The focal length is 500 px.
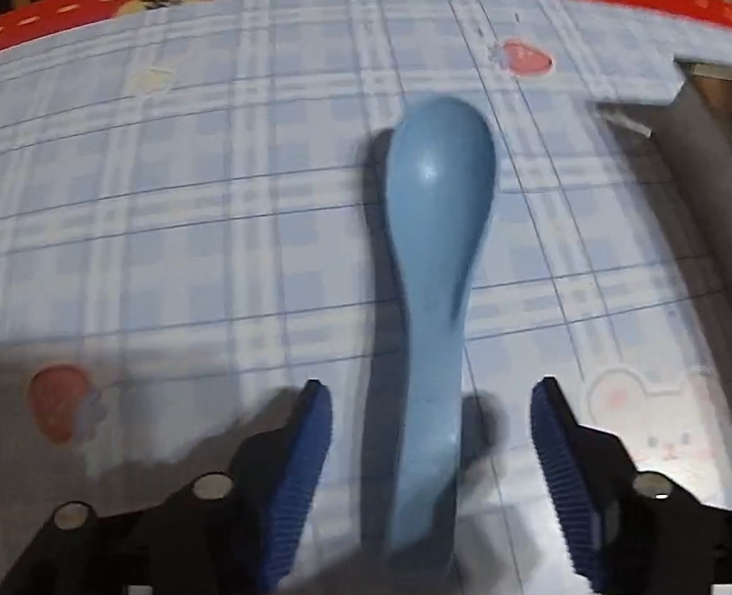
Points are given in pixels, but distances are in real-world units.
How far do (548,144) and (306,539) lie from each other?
161 mm

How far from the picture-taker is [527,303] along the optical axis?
150 millimetres

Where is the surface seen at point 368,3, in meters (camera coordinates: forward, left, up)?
(0.207, 0.003, 0.138)

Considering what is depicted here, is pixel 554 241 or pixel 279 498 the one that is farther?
pixel 554 241

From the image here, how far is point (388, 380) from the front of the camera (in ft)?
0.455

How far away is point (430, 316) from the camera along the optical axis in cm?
13.0

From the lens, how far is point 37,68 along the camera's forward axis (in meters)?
0.184

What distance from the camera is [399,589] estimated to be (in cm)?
11.6

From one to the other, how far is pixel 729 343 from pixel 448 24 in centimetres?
18.4

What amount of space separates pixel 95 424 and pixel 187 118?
0.374 feet

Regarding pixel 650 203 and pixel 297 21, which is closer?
pixel 650 203

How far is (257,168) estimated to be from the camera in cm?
16.5

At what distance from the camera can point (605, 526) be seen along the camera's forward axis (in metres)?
0.066

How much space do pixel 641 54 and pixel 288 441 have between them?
25.0 centimetres

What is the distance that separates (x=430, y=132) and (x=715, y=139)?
109 mm

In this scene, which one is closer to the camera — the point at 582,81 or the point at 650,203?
the point at 650,203

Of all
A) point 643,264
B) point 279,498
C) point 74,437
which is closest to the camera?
point 279,498

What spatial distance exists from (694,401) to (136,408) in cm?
17.7

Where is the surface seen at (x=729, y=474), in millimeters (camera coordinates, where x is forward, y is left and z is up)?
(128, -120, -63)

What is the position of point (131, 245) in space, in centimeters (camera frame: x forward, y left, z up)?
(15.1, 7.8, 1.6)

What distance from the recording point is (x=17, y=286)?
0.143 meters

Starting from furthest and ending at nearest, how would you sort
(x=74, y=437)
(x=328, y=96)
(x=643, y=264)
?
(x=328, y=96)
(x=643, y=264)
(x=74, y=437)

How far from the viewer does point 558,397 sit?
101mm
